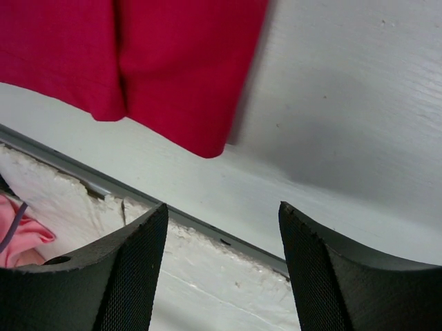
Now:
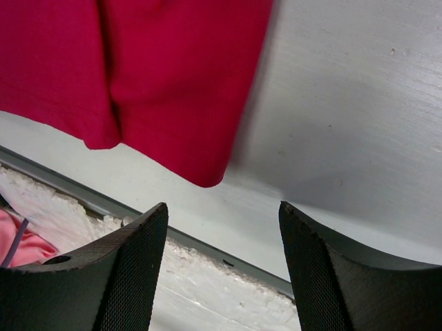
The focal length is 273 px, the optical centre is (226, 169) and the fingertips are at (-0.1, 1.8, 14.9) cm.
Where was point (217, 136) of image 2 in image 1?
[218, 108]
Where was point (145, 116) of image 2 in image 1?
[150, 88]
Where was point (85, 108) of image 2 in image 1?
[93, 80]
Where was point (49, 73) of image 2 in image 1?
[58, 46]
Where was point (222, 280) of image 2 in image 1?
[219, 259]
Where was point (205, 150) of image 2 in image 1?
[206, 122]
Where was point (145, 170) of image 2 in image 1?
[147, 147]
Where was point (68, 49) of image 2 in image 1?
[78, 22]
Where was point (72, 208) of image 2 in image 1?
[74, 188]
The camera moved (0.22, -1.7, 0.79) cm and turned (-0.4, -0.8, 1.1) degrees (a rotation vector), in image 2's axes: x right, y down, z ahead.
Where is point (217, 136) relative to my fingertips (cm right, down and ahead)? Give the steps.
Match in image 1: (218, 108)
Lens distortion: small
With the camera's turn undone = (218, 108) rotated by (0.4, 0.8, -1.1) degrees = (221, 106)
Disparity in y = 106 − 136 = -30 px
Pixels from centre = 106 − 169 = -63 px
Depth = (focal length × move down − pixels from centre × move ahead) / disparity = (273 × (-1.7) − (-63) × 0.79) / (-30) = (-464.1 − (-49.77)) / (-30) = -414.33 / (-30) = 13.8 cm
Right of the camera = (x − centre x) × depth / focal length = (217 − 226) × 13.8 / 273 = -0.5 cm
Down from the camera = (y − centre y) × depth / focal length = (136 − 169) × 13.8 / 273 = -1.7 cm
From the fingertips = (right, down, depth) − fingertips = (-0.5, -1.7, 13.8) − (-0.1, 1.8, 14.9) = (-0.4, -3.5, -1.1) cm
Is that point where the fingertips would close? no
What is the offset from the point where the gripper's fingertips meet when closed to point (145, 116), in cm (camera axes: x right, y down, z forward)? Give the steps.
Match in image 1: (150, 88)
Lens distortion: small
With the camera's turn undone = (150, 88) rotated by (0.4, 0.8, -1.1) degrees = (152, 88)
Disparity in y = 88 − 116 = -28 px
Pixels from centre = 88 − 169 = -81 px
Depth = (focal length × move down − pixels from centre × move ahead) / disparity = (273 × (-1.7) − (-81) × 0.79) / (-28) = (-464.1 − (-63.99)) / (-28) = -400.11 / (-28) = 14.3 cm
Right of the camera = (x − centre x) × depth / focal length = (145 − 226) × 14.3 / 273 = -4.2 cm
Down from the camera = (y − centre y) × depth / focal length = (116 − 169) × 14.3 / 273 = -2.8 cm
From the fingertips = (right, down, depth) − fingertips = (-4.2, -2.8, 14.3) − (-0.1, 1.8, 14.9) = (-4.1, -4.6, -0.6) cm
Is that point where the fingertips would close? no
